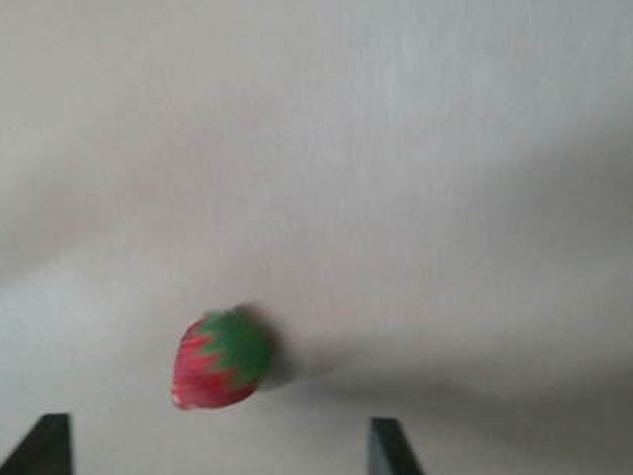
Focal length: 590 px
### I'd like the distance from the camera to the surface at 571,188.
Approx. 15.9cm.

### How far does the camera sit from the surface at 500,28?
Approx. 15.8cm.

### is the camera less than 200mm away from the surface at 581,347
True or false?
True.

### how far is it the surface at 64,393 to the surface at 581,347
Approx. 21.5cm.

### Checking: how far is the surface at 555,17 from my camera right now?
Approx. 15.3cm.

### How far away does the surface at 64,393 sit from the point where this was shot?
Approx. 26.4cm.

